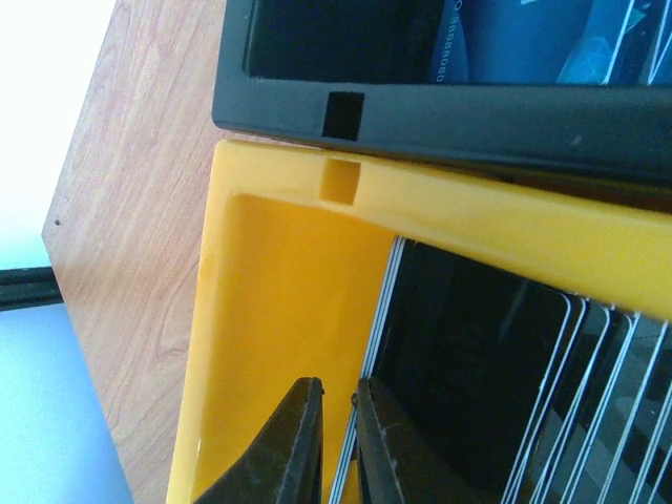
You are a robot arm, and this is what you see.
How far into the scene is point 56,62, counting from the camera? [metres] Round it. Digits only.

0.28

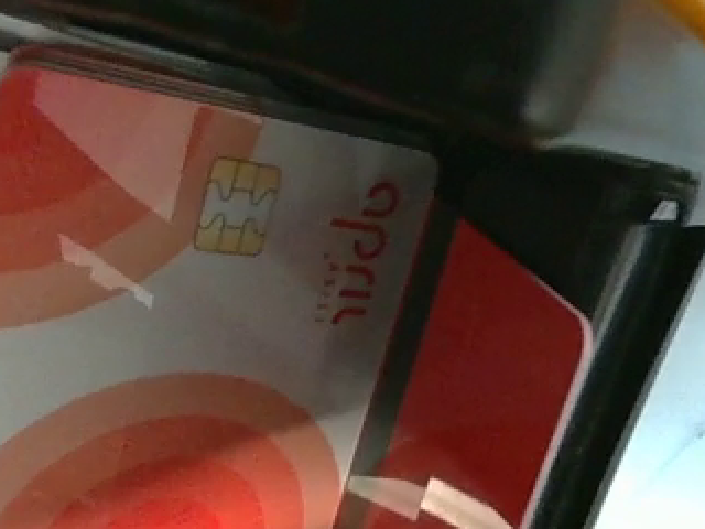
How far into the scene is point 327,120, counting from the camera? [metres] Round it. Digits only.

0.10

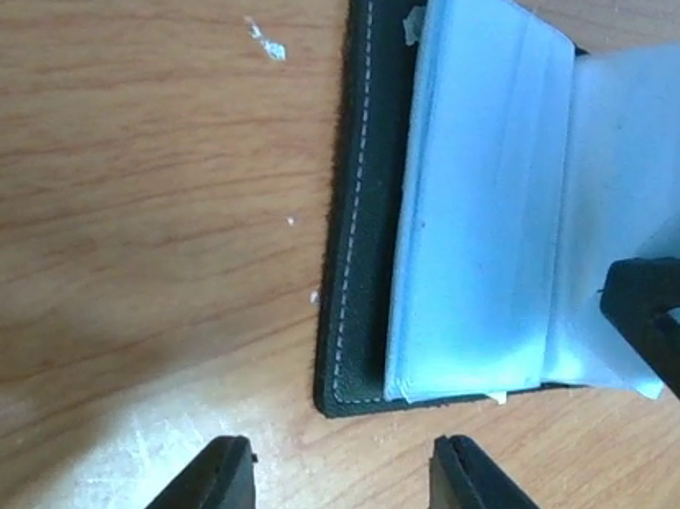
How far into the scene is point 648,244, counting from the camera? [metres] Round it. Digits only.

0.16

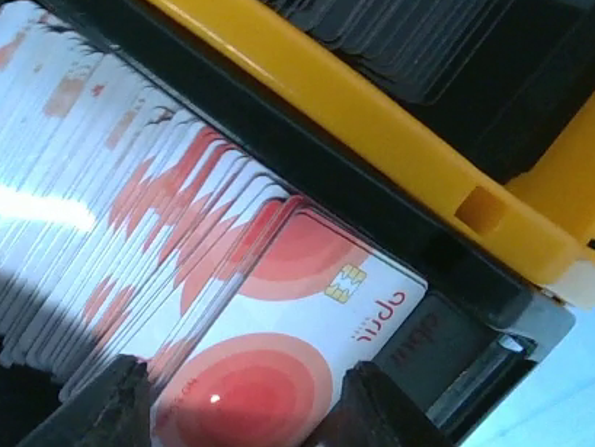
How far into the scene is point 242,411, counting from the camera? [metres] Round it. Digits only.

0.17

